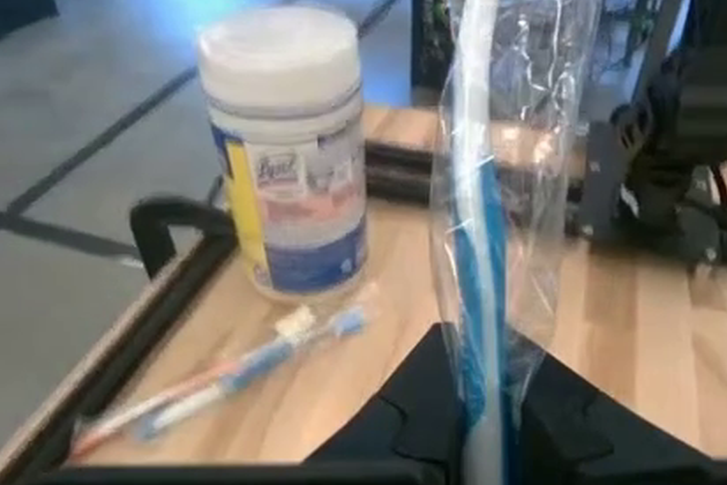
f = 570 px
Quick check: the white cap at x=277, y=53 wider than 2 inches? yes
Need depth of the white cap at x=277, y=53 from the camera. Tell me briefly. I'd say 13.6 inches.
